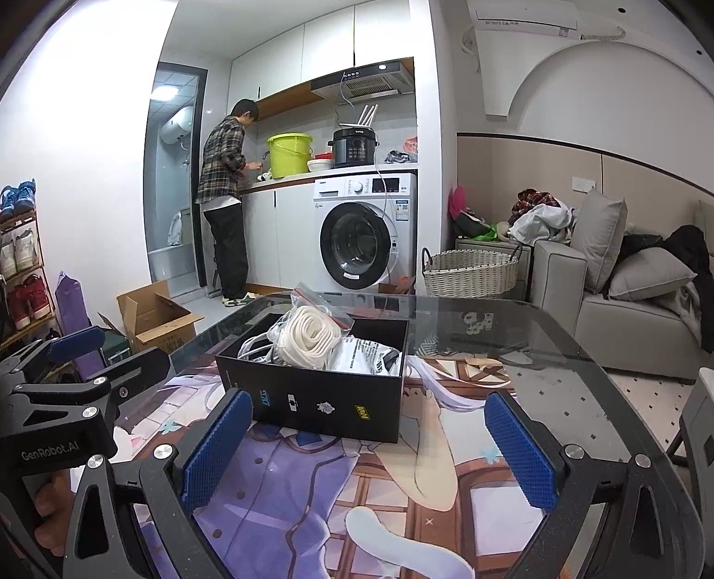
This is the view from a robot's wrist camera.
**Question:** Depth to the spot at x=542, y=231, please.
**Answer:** 125.2 centimetres

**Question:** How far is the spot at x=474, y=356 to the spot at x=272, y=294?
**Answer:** 51.0 centimetres

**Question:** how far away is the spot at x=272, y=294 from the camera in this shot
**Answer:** 69.7 centimetres

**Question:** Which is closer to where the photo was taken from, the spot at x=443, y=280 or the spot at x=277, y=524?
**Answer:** the spot at x=277, y=524

